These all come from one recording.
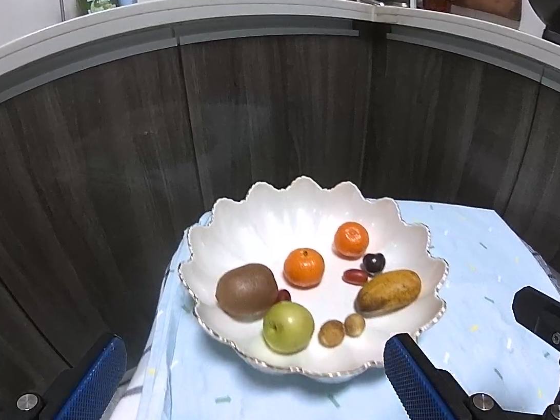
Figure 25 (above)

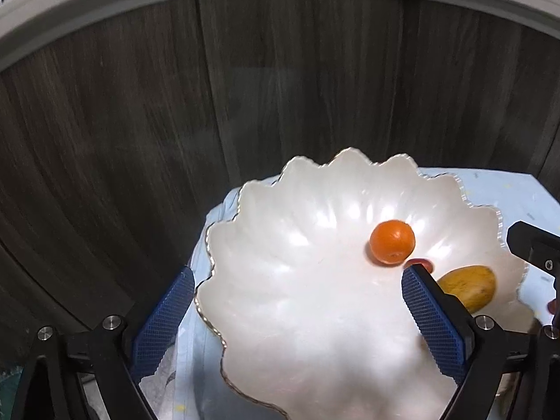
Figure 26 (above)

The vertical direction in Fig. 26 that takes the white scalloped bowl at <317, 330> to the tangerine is up.
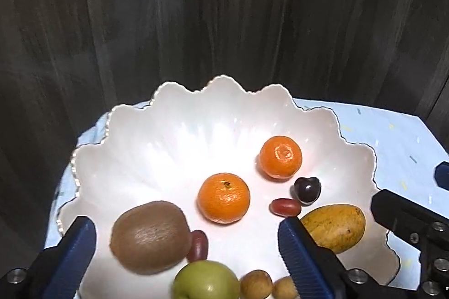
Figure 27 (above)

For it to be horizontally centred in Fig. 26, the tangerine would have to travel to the left.
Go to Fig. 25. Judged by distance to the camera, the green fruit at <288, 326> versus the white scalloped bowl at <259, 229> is closer.
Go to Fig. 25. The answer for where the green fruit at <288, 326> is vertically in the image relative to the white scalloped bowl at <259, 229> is down.
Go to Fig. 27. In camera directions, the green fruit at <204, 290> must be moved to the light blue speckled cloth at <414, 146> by 0.342 meters right, 0.097 meters up and 0.162 meters forward.
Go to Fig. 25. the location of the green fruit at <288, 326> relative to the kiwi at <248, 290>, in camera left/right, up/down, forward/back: 0.036 meters right, 0.030 meters down and 0.029 meters back
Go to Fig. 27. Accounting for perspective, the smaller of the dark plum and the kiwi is the dark plum.
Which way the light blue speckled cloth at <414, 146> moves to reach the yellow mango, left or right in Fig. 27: left.
